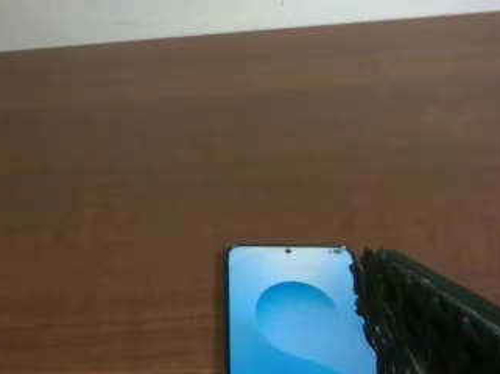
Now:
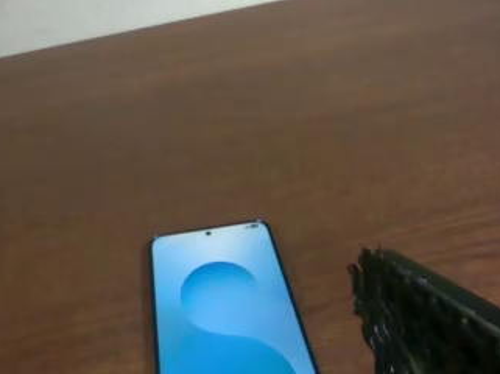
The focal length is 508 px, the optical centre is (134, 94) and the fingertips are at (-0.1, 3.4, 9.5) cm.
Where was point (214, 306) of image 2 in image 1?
[289, 325]
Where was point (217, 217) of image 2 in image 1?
[293, 237]
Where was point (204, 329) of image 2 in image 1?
[278, 348]
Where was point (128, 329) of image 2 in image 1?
[198, 333]
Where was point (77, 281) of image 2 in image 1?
[149, 276]
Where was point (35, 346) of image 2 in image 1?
[105, 334]
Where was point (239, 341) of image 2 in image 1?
[313, 366]
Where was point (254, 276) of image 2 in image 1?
[334, 303]
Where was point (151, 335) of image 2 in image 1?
[223, 344]
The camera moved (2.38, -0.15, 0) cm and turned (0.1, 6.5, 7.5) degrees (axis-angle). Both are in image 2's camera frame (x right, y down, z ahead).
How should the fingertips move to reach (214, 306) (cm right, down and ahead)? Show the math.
Match in image 1: (289, 325)
Lens distortion: small
Corrected for the turn = (289, 325) rotated by (-0.1, -6.5, -7.5) degrees = (256, 301)
Parallax in x = 256 - 214 = 42 px
Pixels from centre = 256 - 134 = 122 px
Depth = (focal length × move right - pixels from centre × move ahead) / parallax = (508 × 2.38 - 122 × 0) / 42 = (1209.04 - 0) / 42 = 1209.04 / 42 = 28.8 cm
Right of the camera = (x - centre x) × depth / focal length = (214 - 134) × 28.8 / 508 = 4.5 cm
Down from the camera = (y - centre y) × depth / focal length = (306 - 94) × 28.8 / 508 = 12.0 cm
From the fingertips = (right, down, depth) - fingertips = (4.5, 12.0, 28.8) - (-0.1, 3.4, 9.5) = (4.6, 8.6, 19.3) cm
Is that point where the fingertips would close? no
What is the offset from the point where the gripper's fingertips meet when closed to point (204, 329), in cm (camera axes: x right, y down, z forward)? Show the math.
Match in image 1: (278, 348)
Lens distortion: small
Corrected for the turn = (278, 348) rotated by (-0.1, -6.5, -7.5) degrees = (248, 325)
Parallax in x = 248 - 204 = 44 px
Pixels from centre = 248 - 134 = 114 px
Depth = (focal length × move right - pixels from centre × move ahead) / parallax = (508 × 2.38 - 114 × 0) / 44 = (1209.04 - 0) / 44 = 1209.04 / 44 = 27.5 cm
Right of the camera = (x - centre x) × depth / focal length = (204 - 134) × 27.5 / 508 = 3.8 cm
Down from the camera = (y - centre y) × depth / focal length = (329 - 94) × 27.5 / 508 = 12.7 cm
From the fingertips = (right, down, depth) - fingertips = (3.8, 12.7, 27.5) - (-0.1, 3.4, 9.5) = (3.9, 9.3, 18.0) cm
Is that point where the fingertips would close? no
